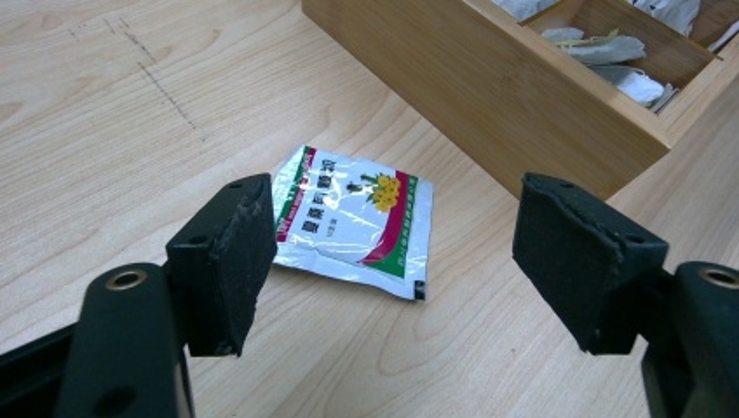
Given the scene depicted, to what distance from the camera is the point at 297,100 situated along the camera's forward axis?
8.89 inches

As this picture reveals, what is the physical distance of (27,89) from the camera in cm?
20.3

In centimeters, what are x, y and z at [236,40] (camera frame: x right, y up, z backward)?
(-8.7, 11.0, -24.5)

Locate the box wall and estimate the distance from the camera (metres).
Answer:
(487,96), 0.189 metres

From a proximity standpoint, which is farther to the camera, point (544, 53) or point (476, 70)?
point (476, 70)

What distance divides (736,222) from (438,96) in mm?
197

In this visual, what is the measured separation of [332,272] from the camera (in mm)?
166

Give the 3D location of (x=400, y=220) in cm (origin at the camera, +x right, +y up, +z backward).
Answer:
(1.5, -0.5, -18.4)

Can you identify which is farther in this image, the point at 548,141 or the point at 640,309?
the point at 548,141

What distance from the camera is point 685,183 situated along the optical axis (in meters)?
0.237

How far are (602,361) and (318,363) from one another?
0.423ft

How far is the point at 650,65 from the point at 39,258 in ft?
0.998

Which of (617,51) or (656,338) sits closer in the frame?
(656,338)

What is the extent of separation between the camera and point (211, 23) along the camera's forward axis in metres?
0.251

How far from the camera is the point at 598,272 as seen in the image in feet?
0.244

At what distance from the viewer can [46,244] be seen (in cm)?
16.4

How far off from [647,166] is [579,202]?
0.300ft

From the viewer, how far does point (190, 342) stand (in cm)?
7.5
